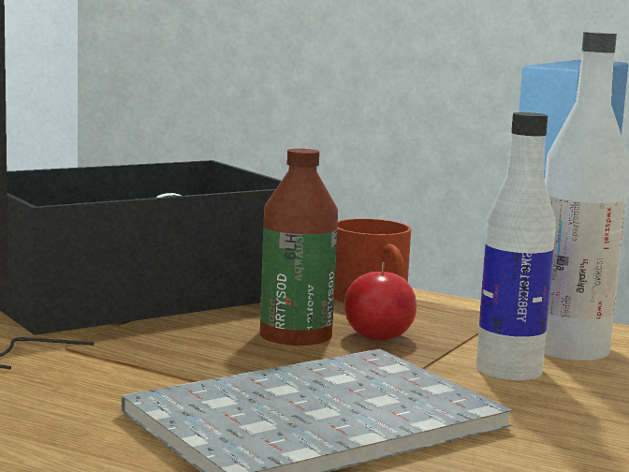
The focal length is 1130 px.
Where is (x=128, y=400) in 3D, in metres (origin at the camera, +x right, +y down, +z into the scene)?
(-0.141, 0.125, 0.858)

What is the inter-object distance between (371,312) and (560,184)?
0.689ft

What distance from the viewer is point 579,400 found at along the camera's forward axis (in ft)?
3.096

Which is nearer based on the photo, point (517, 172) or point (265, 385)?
point (265, 385)

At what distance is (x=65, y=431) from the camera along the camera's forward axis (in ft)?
2.741

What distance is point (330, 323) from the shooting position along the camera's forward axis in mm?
1071

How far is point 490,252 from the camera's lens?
98.1 cm

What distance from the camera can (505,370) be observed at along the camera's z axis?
0.986 metres

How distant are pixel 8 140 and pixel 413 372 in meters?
1.682

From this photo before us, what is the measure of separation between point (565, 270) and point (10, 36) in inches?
65.77

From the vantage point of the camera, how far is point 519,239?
96.1cm

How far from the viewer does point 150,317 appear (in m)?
1.116

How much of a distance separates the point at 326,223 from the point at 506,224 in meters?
0.171

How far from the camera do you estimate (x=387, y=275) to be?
1.066m

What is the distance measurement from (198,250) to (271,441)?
0.375m

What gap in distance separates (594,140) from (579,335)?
182 mm

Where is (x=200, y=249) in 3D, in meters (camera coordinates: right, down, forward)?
(-0.114, 0.014, 1.134)

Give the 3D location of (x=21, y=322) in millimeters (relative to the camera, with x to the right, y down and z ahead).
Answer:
(-277, 82, 1073)

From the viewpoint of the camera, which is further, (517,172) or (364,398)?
(517,172)

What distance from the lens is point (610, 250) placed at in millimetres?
1035
